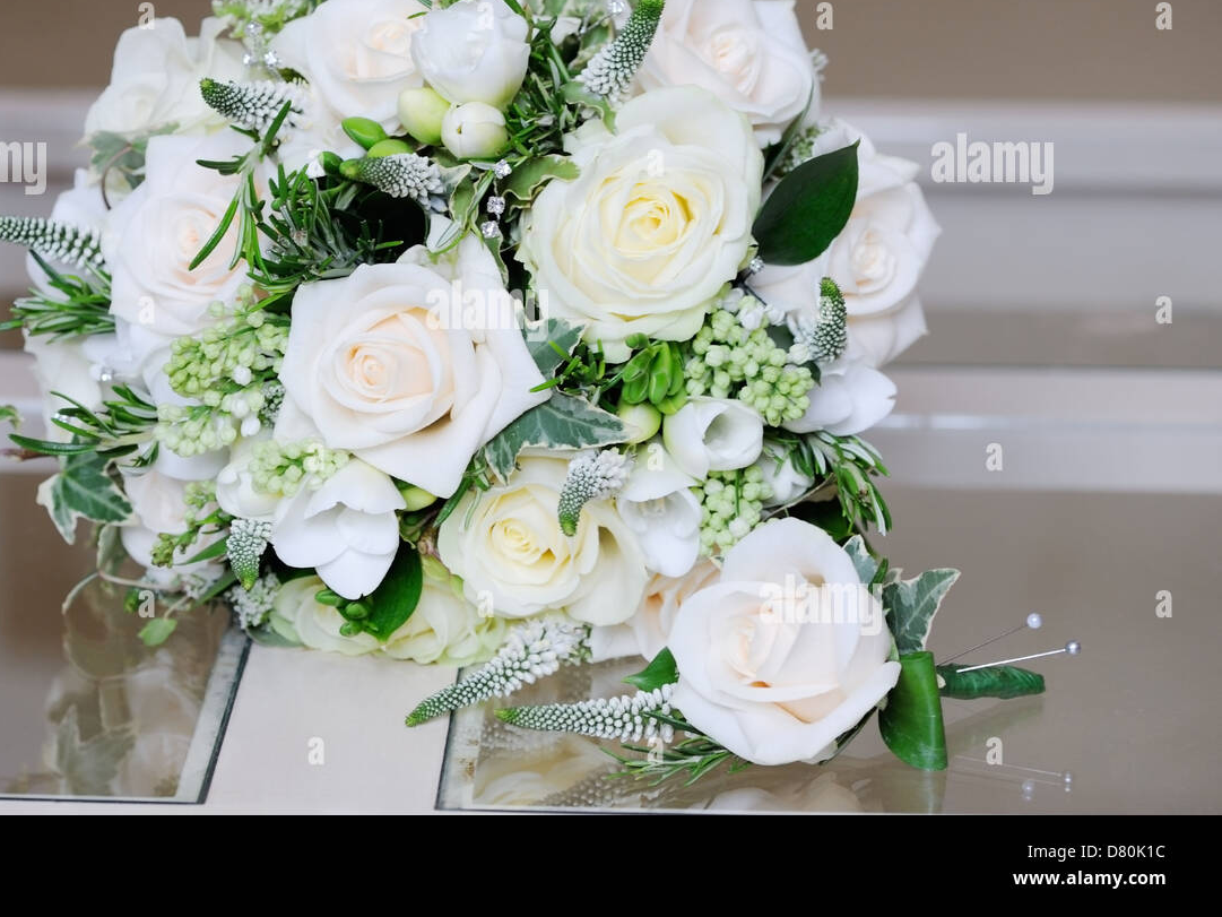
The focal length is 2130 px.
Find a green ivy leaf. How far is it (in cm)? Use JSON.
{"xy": [554, 431], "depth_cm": 64.0}
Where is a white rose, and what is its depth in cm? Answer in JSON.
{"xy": [407, 363], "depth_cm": 63.4}
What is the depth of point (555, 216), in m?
0.640
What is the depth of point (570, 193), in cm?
63.9
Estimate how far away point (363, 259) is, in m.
0.657
